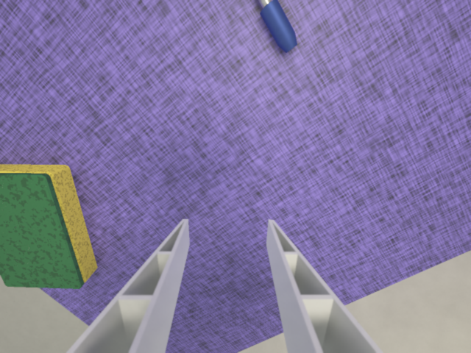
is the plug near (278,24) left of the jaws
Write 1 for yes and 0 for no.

0

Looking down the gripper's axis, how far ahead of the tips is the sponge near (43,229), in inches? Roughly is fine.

About 2 in.

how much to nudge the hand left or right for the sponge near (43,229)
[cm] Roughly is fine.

15 cm left, more or less.

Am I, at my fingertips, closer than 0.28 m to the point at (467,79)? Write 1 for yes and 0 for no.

1

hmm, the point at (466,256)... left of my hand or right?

right

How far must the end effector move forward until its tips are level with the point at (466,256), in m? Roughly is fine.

Something like 0.18 m.

